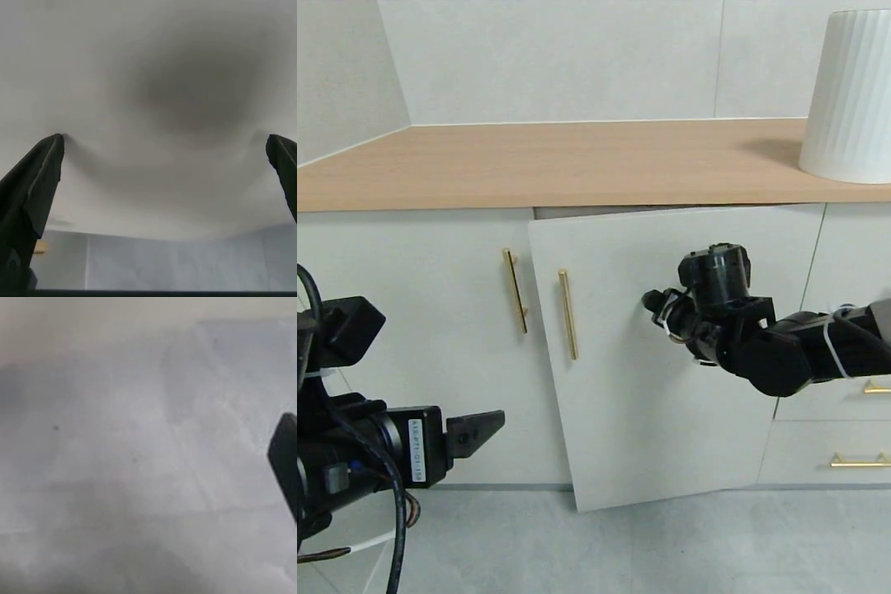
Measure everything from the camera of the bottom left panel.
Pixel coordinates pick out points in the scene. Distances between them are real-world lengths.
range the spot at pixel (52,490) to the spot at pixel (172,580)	7.5 inches
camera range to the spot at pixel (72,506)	32.8 inches
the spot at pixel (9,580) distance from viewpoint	30.4 inches
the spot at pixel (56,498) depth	32.5 inches
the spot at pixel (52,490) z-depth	32.5 inches
